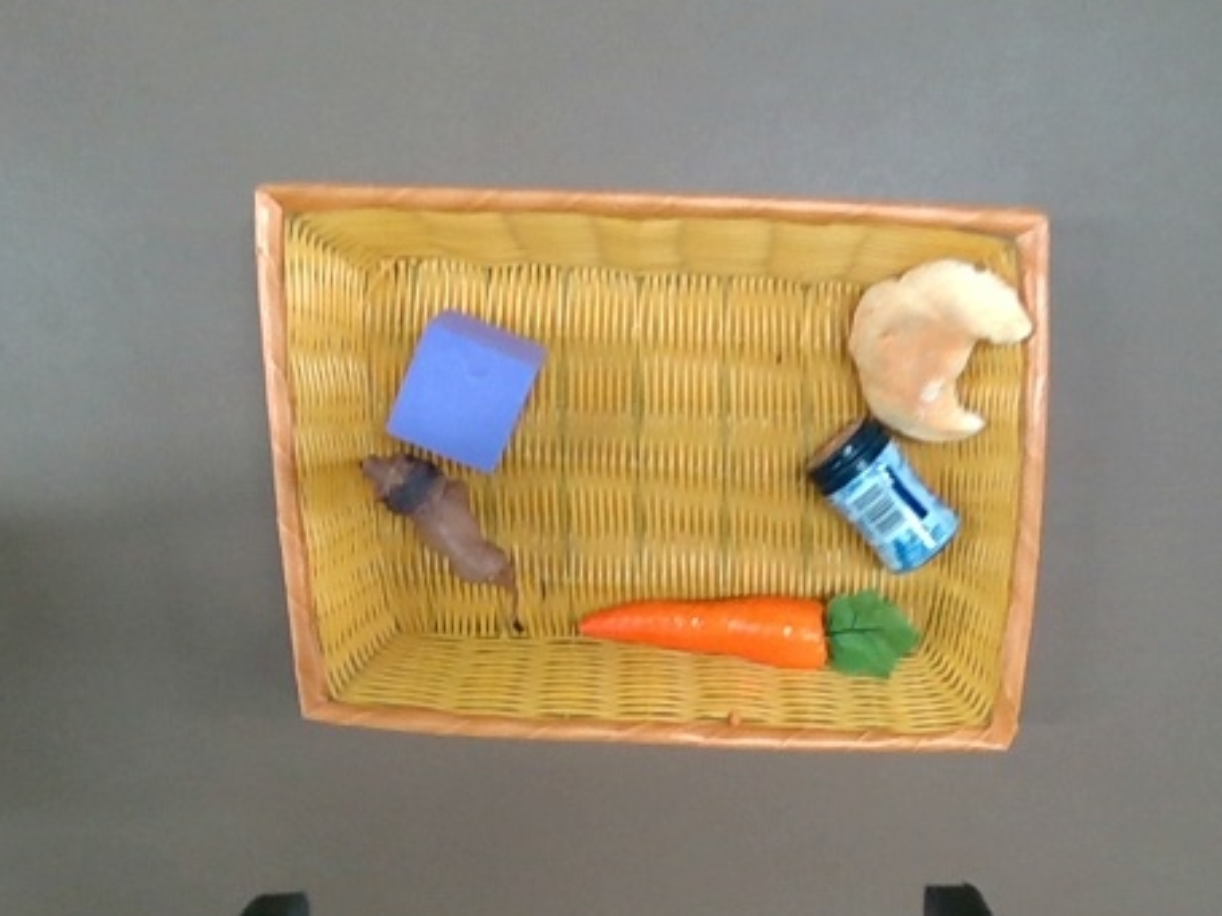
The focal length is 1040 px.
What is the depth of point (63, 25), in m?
0.555
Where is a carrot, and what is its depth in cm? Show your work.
Location: (860, 635)
Endpoints: (606, 609), (917, 638)
Span in the image = sqrt((917 - 606)^2 + (638 - 609)^2) = 312 px
True span ≈ 17.7 cm
Depth = focal length * true span / span in the image = 1040 * 17.7 / 312 = 59.0 cm
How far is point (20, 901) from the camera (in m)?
0.661
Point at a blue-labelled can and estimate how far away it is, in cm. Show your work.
Location: (860, 468)
Endpoints: (833, 438), (936, 555)
Span in the image = sqrt((936 - 833)^2 + (555 - 438)^2) = 156 px
True span ≈ 8.3 cm
Depth = focal length * true span / span in the image = 1040 * 8.3 / 156 = 55.3 cm
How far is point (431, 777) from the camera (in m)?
0.638
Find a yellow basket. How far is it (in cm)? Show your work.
Location: (688, 318)
Endpoints: (275, 456), (1040, 481)
Span in the image = sqrt((1040 - 275)^2 + (481 - 456)^2) = 765 px
True span ≈ 39.6 cm
Depth = focal length * true span / span in the image = 1040 * 39.6 / 765 = 53.8 cm
